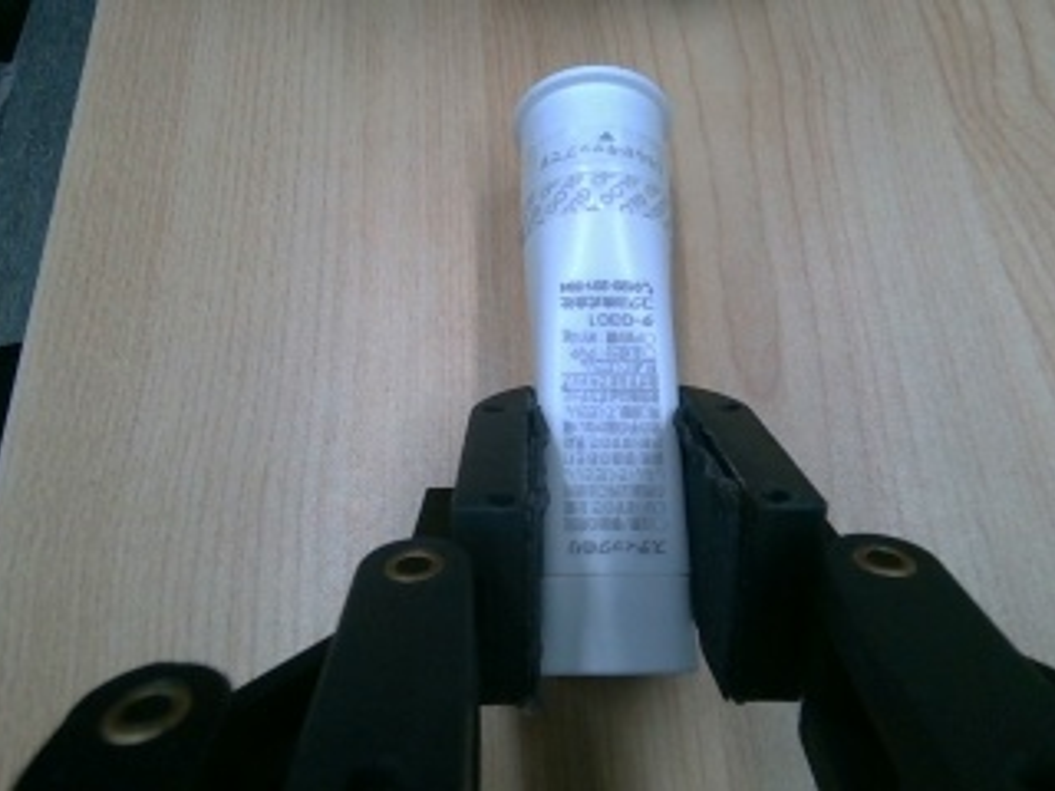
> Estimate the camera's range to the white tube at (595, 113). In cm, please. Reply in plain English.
Estimated at 10.7 cm.
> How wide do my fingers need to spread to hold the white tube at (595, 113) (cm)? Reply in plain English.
Approximately 1.6 cm.
